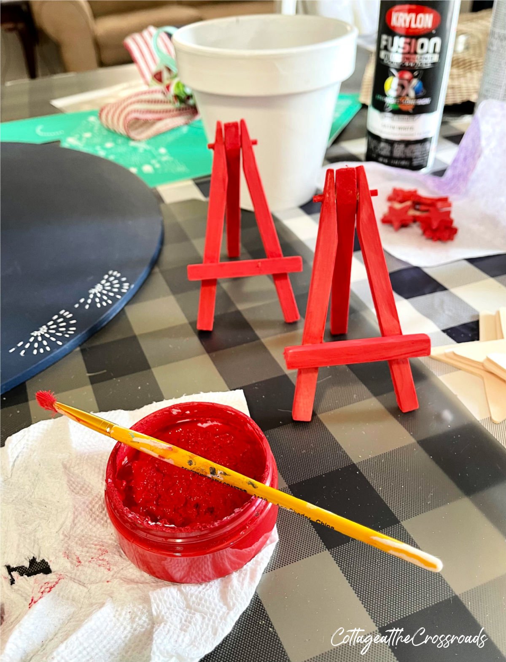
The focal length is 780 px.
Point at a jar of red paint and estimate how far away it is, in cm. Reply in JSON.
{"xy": [194, 537], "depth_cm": 29.7}
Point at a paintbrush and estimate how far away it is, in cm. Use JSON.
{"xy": [240, 483], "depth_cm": 28.5}
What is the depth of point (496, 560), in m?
0.327
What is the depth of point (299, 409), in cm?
38.2
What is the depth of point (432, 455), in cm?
36.5
